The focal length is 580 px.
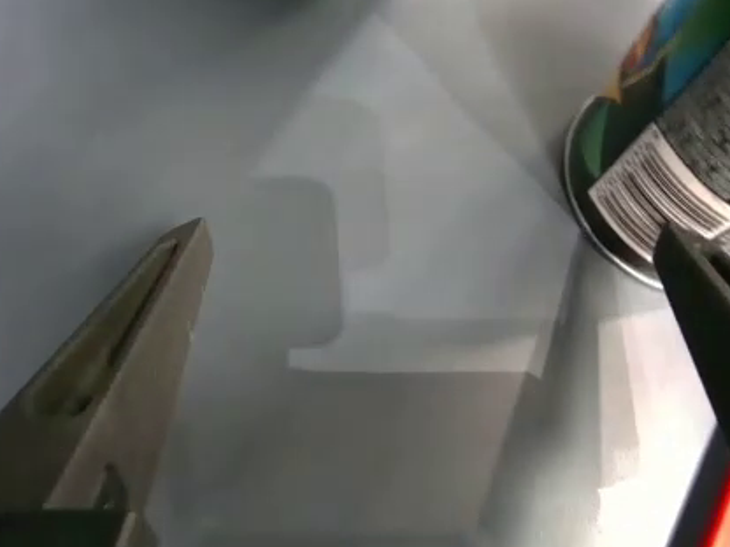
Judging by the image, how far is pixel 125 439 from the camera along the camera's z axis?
0.280ft

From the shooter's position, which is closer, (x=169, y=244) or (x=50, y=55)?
(x=169, y=244)

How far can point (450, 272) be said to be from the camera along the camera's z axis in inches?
5.82

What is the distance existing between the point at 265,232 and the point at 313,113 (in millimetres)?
38

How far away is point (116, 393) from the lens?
0.083 meters

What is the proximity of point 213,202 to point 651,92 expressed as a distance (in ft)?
0.358

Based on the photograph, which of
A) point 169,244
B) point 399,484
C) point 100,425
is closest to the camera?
point 100,425

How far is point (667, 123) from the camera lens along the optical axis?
10.8 cm

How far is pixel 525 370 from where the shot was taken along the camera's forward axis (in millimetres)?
140

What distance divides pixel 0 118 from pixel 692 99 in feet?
0.575

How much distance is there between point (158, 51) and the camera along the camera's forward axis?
0.560ft

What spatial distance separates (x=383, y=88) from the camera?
0.164 m

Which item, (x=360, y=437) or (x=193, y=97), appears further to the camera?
(x=193, y=97)

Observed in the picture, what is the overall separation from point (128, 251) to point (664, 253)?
0.427ft

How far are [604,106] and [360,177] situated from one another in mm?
64

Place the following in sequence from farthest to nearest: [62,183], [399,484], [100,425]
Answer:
[62,183]
[399,484]
[100,425]

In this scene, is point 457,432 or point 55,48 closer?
point 457,432

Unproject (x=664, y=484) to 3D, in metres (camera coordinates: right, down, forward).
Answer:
(0.071, 0.050, 0.133)

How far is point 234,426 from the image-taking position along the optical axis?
0.457 ft

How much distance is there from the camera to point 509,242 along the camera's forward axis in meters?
0.149

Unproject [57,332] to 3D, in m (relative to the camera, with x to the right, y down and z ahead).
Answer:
(-0.077, 0.015, 0.148)

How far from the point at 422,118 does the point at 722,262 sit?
0.087 metres

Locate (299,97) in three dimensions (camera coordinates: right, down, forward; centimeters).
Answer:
(-1.9, -5.0, 16.5)
